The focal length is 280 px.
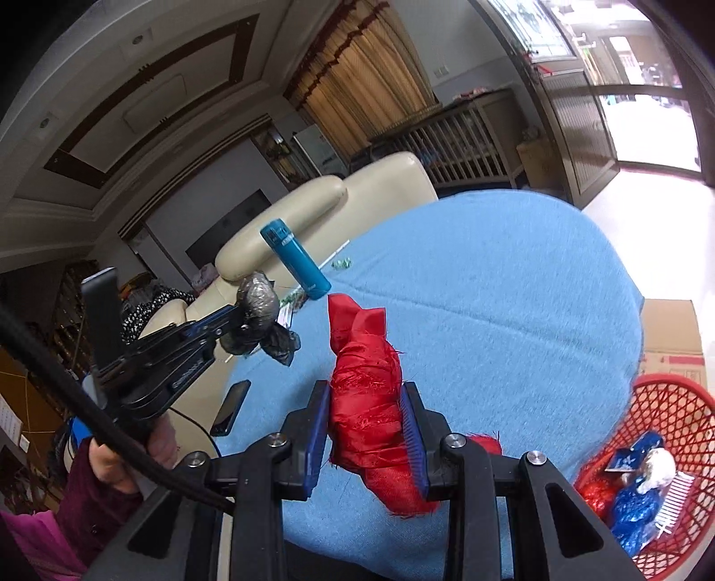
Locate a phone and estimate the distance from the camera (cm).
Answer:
[230, 407], 48.4 cm

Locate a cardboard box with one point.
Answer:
(670, 330)

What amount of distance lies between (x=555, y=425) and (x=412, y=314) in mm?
265

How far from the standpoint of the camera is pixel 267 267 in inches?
34.23

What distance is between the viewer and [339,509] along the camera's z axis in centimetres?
22.3

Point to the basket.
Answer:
[670, 416]

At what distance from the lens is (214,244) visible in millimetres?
3898

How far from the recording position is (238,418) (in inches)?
17.79

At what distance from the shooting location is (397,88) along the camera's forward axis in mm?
2302

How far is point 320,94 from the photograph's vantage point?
10.324 ft

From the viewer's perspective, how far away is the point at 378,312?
146mm

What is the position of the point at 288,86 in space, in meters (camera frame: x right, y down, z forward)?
(-1.270, -3.957, 3.387)

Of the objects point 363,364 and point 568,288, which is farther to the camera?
point 568,288

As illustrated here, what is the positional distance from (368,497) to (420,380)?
14.3 cm

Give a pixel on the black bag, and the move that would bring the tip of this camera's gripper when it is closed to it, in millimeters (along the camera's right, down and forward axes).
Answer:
(259, 304), offset (-96, -47, 114)

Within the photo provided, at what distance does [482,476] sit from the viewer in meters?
0.06

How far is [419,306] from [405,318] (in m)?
0.03

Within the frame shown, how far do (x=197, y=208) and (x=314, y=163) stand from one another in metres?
2.11

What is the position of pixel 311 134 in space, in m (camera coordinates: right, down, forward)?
(-0.865, -3.075, 3.901)

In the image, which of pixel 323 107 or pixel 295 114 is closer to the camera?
pixel 323 107
